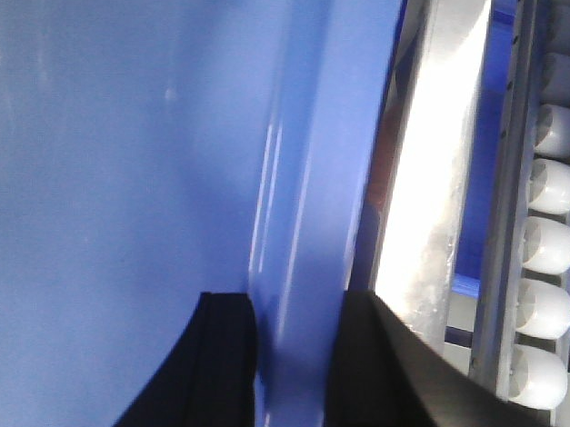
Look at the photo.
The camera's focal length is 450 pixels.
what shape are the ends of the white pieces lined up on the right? round, like short knobs
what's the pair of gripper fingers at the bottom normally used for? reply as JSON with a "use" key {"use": "grasping and holding objects"}
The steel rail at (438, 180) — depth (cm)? Its depth is about 21.9 centimetres.
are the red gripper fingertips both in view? both in view, but they're black
